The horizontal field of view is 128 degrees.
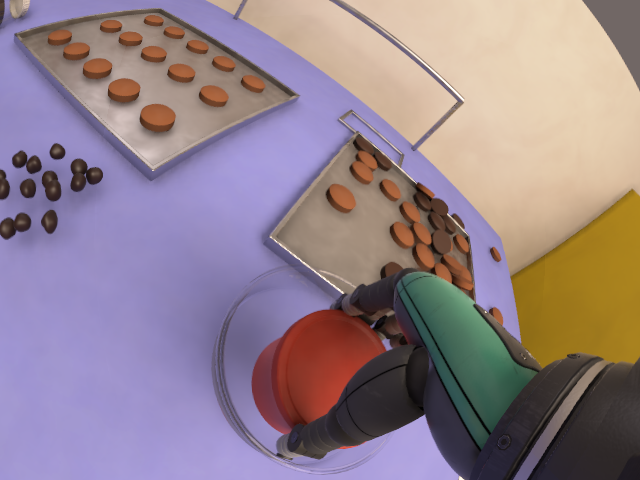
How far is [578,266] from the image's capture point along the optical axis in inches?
39.43

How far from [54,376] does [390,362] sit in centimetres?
28.5

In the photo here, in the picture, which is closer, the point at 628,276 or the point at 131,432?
the point at 131,432

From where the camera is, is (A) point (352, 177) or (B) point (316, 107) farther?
(B) point (316, 107)

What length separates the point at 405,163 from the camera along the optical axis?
874mm

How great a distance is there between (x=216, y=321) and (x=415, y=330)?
0.25 m

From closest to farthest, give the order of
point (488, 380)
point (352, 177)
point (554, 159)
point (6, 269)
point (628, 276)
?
point (488, 380), point (6, 269), point (352, 177), point (628, 276), point (554, 159)

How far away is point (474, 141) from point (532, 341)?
38.01 inches

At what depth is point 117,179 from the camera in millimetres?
303

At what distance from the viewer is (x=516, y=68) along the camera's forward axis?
2.761 feet

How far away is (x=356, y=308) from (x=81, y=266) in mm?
278

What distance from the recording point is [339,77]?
115.1 centimetres

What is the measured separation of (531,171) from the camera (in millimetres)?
1067

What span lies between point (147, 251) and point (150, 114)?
22.9cm

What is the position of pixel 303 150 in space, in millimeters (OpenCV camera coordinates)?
(-34, -185, 574)

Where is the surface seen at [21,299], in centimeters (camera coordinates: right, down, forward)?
(-29.4, 5.9, 16.8)

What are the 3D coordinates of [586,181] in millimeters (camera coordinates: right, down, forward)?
(1303, -286, 954)

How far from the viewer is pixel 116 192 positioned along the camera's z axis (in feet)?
0.96

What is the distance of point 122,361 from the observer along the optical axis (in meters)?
0.21

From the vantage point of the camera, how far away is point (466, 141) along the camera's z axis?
1.12 m

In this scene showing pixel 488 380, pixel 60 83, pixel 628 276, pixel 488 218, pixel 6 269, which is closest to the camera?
pixel 488 380

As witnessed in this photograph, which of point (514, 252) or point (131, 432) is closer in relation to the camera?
point (131, 432)

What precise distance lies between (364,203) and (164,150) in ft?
1.27
